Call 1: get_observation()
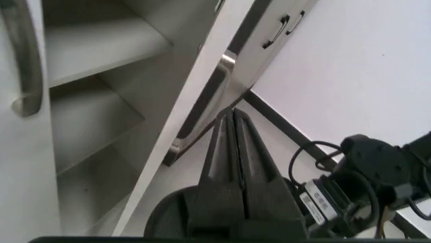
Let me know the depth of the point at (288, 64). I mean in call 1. 1225 millimeters
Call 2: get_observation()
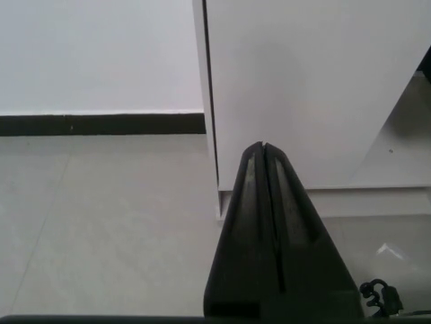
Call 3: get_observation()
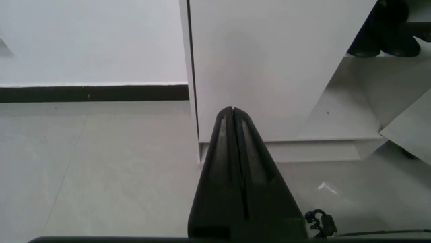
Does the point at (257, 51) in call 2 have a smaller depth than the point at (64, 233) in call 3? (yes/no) yes
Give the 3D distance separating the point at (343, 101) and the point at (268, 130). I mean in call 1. 442 millimeters
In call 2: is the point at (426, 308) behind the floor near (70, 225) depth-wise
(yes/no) no
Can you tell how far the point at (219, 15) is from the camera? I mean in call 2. 306 millimeters
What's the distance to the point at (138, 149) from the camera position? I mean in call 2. 809 millimeters
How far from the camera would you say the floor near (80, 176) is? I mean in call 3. 665 millimeters
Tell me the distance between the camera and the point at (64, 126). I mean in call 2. 810 millimeters
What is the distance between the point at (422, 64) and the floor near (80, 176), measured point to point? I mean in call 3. 932 millimeters
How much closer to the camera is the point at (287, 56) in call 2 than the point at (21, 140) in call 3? 384 millimeters
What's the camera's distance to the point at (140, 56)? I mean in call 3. 689 millimeters
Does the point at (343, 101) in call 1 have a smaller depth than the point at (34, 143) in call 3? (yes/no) no
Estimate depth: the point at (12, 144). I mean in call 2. 835 millimeters
